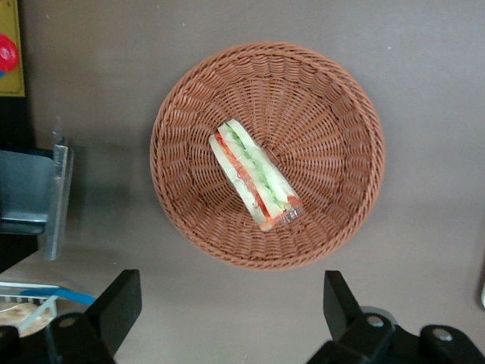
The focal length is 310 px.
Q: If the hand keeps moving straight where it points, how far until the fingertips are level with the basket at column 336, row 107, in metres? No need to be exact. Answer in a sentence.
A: The gripper's remaining advance to be level with the basket at column 336, row 107 is 0.25 metres.
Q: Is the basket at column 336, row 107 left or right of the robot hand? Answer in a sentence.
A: Aligning the TCP with the basket at column 336, row 107 requires a shift to the right.
